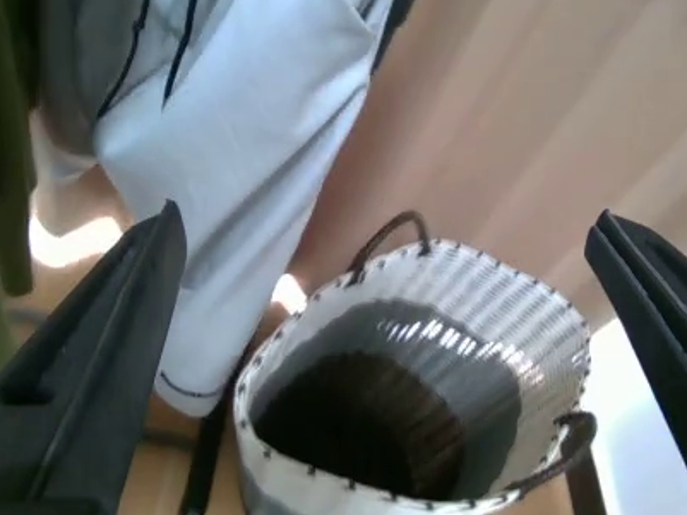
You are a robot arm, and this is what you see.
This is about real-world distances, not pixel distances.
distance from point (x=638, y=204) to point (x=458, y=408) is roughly 48.8 centimetres
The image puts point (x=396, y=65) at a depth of 85.5 centimetres.
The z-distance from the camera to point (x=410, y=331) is 102.1 centimetres.
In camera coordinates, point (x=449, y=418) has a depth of 104.3 centimetres.
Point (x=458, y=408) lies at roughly 103.4 centimetres from the camera.
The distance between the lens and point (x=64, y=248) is 103.6 centimetres.
